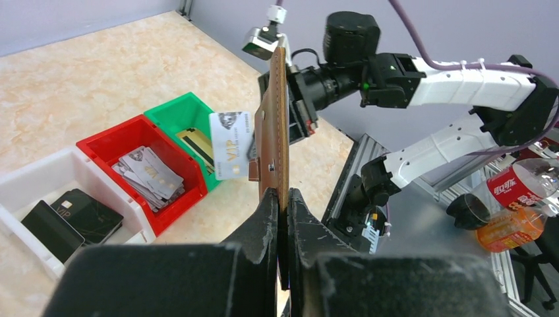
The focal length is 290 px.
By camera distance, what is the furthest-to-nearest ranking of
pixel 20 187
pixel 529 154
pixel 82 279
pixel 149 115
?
1. pixel 529 154
2. pixel 149 115
3. pixel 20 187
4. pixel 82 279

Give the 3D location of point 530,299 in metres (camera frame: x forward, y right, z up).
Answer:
(2.085, 1.825, -1.040)

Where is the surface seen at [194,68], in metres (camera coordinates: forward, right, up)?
(0.770, -0.242, 0.244)

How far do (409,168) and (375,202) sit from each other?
0.349ft

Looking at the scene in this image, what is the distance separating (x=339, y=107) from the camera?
3.059 feet

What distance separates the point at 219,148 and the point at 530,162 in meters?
0.821

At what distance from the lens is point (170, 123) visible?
59.2 centimetres

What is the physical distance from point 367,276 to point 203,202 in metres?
0.540

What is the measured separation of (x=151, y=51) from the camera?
2.414 feet

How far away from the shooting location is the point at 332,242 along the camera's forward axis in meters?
0.085

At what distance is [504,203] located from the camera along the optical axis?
741 mm

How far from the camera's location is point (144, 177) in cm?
48.9

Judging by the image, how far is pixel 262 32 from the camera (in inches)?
14.39

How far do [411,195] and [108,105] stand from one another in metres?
0.826

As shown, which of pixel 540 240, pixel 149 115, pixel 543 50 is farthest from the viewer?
pixel 540 240

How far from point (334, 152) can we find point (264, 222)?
733 mm

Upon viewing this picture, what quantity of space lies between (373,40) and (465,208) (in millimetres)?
679

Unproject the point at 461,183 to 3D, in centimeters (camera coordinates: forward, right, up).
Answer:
(98.0, 61.7, -8.6)

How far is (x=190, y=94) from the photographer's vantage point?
1.926 feet

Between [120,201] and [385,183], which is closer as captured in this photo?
[120,201]

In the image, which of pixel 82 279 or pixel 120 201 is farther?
pixel 120 201

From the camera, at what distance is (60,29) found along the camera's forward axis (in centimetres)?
61.9
